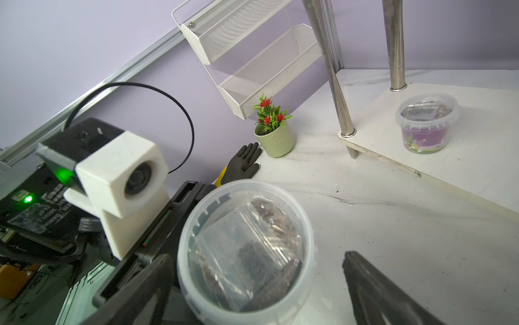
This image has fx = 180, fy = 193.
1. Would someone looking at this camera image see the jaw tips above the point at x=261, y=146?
No.
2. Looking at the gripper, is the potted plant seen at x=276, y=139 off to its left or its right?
Right.
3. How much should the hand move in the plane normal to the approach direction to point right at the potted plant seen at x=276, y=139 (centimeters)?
Right by 5.4 centimeters; down by 9.6 centimeters.
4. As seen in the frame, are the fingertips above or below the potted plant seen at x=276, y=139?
Below.
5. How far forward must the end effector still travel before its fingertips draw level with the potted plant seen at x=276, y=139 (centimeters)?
Roughly 42.1 centimeters.
